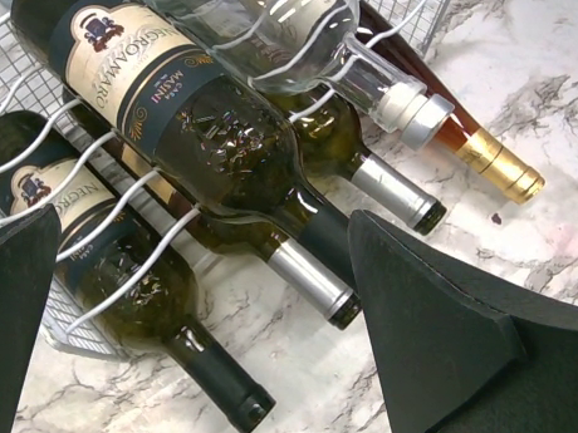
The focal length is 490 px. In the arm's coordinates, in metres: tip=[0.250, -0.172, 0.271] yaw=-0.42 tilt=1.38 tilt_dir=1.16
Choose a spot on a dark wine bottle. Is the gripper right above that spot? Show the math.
Dark wine bottle: pixel (194, 122)
Spot straight below the gripper: (241, 345)
Offset right in the image ≈ -0.016 m
Offset up in the image ≈ 0.089 m
Image right, in the arm's axes = (cos(yaw), sin(yaw)) = (cos(-0.42), sin(-0.42)) = (0.913, -0.408)
Image up, in the arm's axes = (-sin(yaw), cos(yaw)) = (0.408, 0.913)
Move = offset right * image right + offset up * image up = -0.016 * (0.913, -0.408) + 0.089 * (0.408, 0.913) = (0.022, 0.088) m
Goal = tip + move = (0.250, -0.172) + (0.022, 0.088) = (0.272, -0.084) m
Length of the move = sqrt(0.022^2 + 0.088^2) = 0.091 m
Lined up (within 0.02 m)? 0.091 >= 0.02, so no
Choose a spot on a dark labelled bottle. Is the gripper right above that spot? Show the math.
Dark labelled bottle: pixel (152, 319)
Spot straight below the gripper: (241, 345)
Offset right in the image ≈ -0.055 m
Offset up in the image ≈ 0.008 m
Image right, in the arm's axes = (cos(yaw), sin(yaw)) = (cos(-0.42), sin(-0.42)) = (0.913, -0.408)
Image up, in the arm's axes = (-sin(yaw), cos(yaw)) = (0.408, 0.913)
Move = offset right * image right + offset up * image up = -0.055 * (0.913, -0.408) + 0.008 * (0.408, 0.913) = (-0.047, 0.030) m
Goal = tip + move = (0.250, -0.172) + (-0.047, 0.030) = (0.203, -0.142) m
Length of the move = sqrt((-0.047)^2 + 0.030^2) = 0.056 m
Lined up (within 0.02 m)? 0.056 >= 0.02, so no
